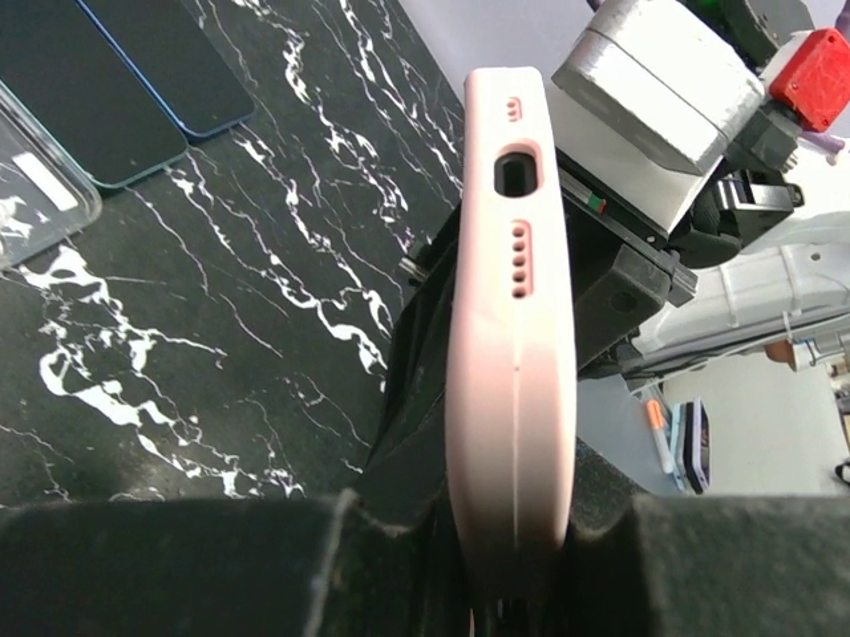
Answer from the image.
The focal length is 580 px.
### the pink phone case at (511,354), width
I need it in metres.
It measures about 0.013 metres.

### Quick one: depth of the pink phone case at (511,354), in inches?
The depth is 2.3 inches.

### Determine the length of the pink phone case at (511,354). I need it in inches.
3.1 inches.

